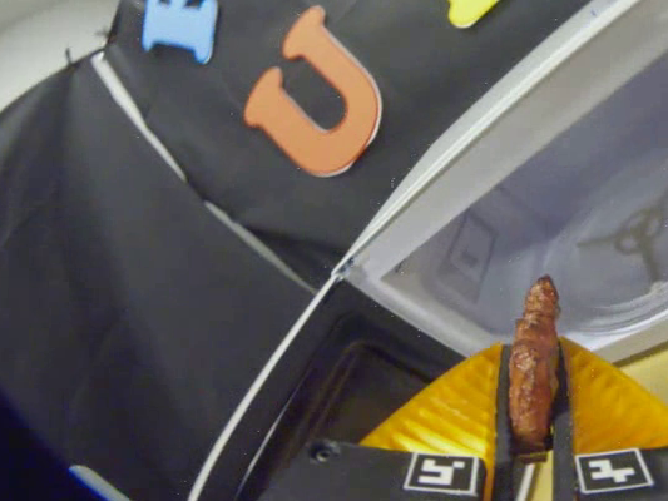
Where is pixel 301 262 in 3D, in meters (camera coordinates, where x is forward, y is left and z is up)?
(1.038, 0.086, -0.036)

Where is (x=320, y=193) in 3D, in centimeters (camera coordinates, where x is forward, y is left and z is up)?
(87.4, 3.2, 13.7)

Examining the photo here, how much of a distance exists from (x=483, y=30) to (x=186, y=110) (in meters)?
0.80

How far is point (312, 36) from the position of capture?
2.234ft

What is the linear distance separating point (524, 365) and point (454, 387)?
0.074 ft

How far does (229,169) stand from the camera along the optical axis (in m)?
1.00

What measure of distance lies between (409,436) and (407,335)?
7.79 inches

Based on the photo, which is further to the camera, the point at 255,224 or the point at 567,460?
the point at 255,224

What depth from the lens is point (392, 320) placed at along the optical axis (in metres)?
0.29

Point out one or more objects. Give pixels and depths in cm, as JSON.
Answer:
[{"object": "food", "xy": [534, 360], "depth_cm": 9.9}]

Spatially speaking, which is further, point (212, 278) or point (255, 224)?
point (255, 224)

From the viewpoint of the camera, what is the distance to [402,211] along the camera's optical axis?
9.79 inches

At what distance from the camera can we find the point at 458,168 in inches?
8.07

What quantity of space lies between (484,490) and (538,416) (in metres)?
0.03

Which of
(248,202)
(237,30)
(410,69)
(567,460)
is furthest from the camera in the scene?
(248,202)

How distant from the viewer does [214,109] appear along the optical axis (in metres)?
0.93

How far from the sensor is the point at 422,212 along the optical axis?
0.24 metres

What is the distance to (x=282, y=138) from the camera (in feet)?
2.79
